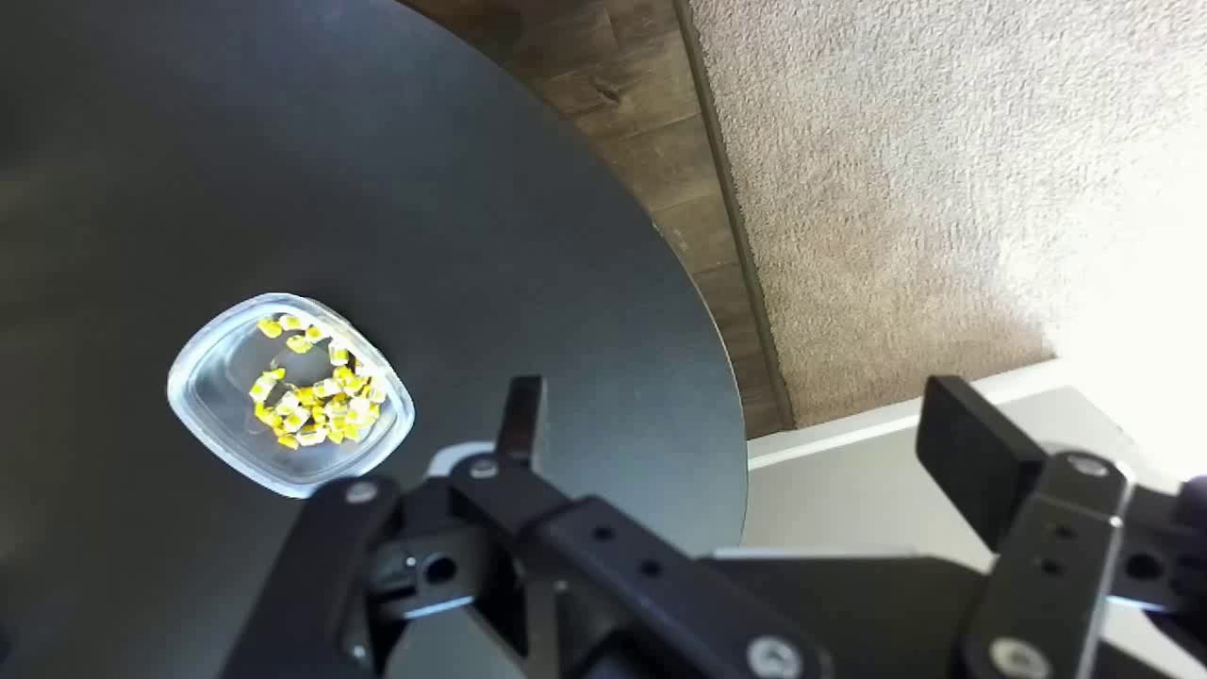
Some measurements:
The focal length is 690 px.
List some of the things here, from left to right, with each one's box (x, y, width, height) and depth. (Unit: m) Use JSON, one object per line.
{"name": "clear plastic container", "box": [167, 293, 248, 205], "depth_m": 0.598}
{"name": "yellow and white candy", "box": [249, 368, 36, 36], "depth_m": 0.608}
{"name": "yellow and white candy", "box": [295, 424, 33, 22], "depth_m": 0.636}
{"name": "yellow and white candy", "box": [345, 396, 27, 31], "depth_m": 0.626}

